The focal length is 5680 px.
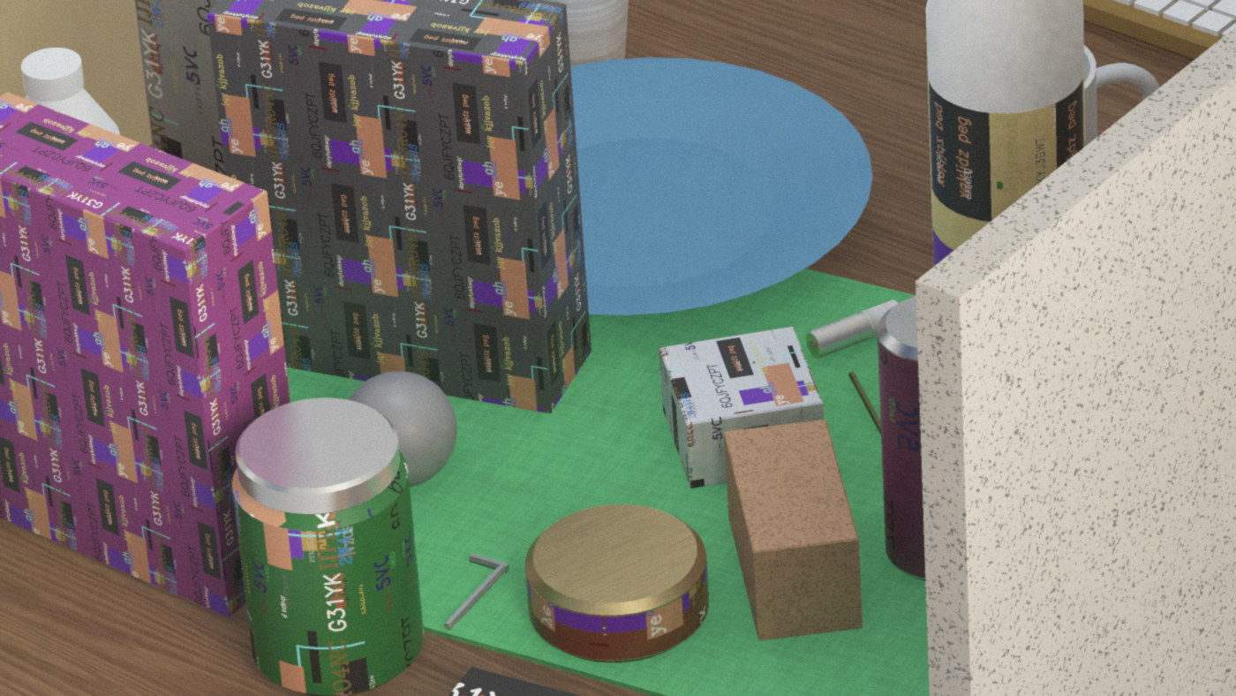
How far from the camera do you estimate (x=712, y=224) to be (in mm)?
2931

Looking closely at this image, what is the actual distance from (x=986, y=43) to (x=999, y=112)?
3.8 centimetres

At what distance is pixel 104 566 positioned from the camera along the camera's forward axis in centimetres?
273.0

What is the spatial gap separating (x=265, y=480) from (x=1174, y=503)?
483 mm

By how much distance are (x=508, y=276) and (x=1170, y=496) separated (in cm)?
57.6

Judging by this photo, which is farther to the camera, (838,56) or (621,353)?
(838,56)

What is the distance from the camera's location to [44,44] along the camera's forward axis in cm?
326.6

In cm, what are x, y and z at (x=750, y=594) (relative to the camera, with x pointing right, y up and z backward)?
(6.2, -11.5, -265.7)

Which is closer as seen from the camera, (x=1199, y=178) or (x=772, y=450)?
(x=1199, y=178)

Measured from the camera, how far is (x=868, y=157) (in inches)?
115.82

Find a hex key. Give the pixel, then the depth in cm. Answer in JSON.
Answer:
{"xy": [481, 590], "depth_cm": 268.6}

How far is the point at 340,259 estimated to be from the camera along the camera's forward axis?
110.25 inches

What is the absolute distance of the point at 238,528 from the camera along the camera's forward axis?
2.60 meters

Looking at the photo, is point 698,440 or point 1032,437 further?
point 698,440

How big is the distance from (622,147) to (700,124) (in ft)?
0.14

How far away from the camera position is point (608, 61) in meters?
3.03

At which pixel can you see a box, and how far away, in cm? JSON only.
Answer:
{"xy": [793, 530], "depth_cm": 262.9}

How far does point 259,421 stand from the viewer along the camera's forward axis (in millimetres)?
2607

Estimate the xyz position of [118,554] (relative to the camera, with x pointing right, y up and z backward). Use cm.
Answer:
(-23.9, -9.9, -271.5)
